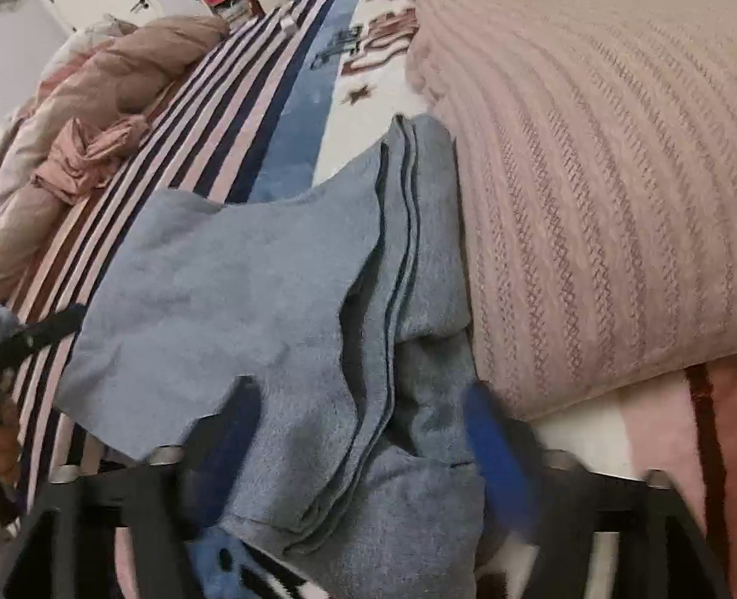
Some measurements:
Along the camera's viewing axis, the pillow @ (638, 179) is 9 cm out.
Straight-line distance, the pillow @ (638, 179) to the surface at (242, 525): 17 cm.
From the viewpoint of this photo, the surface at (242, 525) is 11 cm away.
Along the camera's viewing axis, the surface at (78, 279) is 39 cm out.
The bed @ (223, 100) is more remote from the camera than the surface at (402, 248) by 38 cm.
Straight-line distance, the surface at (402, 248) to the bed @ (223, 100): 55 cm.
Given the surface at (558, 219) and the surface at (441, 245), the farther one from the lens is the surface at (441, 245).
